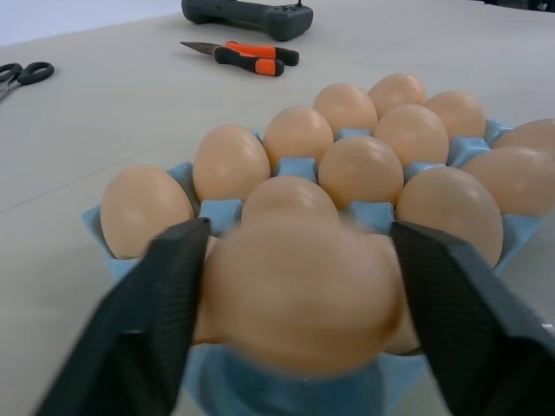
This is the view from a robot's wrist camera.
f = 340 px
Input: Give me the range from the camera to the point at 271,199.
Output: 13.6 centimeters.
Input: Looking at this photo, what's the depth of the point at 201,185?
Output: 16.1 centimeters.
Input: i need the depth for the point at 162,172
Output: 15.5 centimeters.
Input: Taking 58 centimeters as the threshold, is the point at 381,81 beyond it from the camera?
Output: No.
